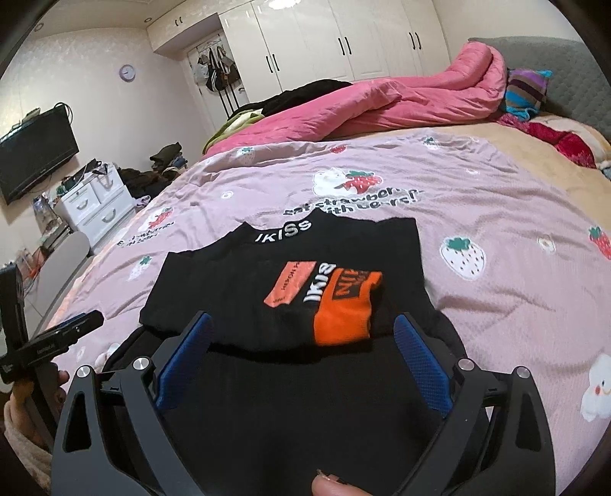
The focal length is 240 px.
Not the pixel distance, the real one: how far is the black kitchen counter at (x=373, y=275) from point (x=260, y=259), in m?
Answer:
I don't see a black kitchen counter.
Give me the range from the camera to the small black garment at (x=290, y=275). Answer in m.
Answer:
0.276 m
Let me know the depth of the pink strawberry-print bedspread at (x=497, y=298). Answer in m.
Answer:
0.174 m
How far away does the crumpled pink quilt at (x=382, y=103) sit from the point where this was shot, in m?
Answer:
0.776 m
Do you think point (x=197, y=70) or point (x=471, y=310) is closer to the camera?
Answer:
Point (x=471, y=310)
